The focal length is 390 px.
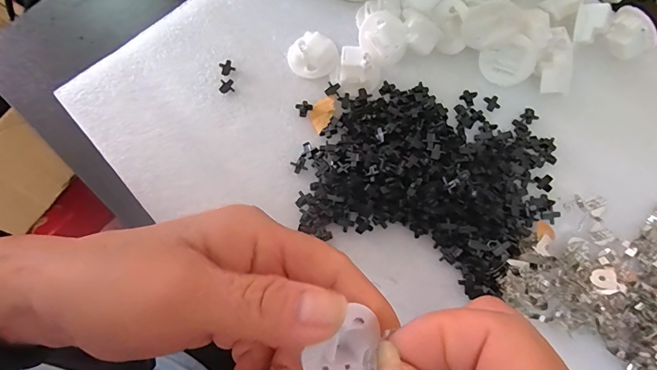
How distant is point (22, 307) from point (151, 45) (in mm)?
183

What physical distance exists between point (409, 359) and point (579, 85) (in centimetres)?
21.7

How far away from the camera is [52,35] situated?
0.27 metres

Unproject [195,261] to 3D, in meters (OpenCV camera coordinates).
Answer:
(-0.045, 0.026, 0.132)

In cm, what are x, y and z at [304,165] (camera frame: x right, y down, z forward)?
(-1.4, -1.2, 23.4)

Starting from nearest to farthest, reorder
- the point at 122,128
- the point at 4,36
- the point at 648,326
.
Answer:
the point at 648,326, the point at 122,128, the point at 4,36

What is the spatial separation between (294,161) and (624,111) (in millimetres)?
210

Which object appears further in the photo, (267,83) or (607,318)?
(267,83)

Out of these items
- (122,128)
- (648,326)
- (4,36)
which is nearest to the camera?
(648,326)

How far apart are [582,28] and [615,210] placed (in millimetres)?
112

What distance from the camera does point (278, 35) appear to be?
0.27 metres

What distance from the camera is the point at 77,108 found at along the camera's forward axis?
0.25 meters

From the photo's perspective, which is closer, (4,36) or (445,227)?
(445,227)

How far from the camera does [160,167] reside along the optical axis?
0.24 metres

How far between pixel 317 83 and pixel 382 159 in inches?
2.87

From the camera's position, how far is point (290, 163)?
0.23 m

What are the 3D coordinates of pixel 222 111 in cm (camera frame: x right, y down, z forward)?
(-6.8, -4.8, 24.8)

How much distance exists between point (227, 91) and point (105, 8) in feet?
0.40

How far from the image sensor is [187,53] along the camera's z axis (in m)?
0.26

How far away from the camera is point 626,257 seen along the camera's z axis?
21.3 centimetres

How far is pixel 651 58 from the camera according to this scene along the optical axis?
25.5cm

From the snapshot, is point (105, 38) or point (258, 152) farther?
point (105, 38)

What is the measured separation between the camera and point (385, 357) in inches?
5.00
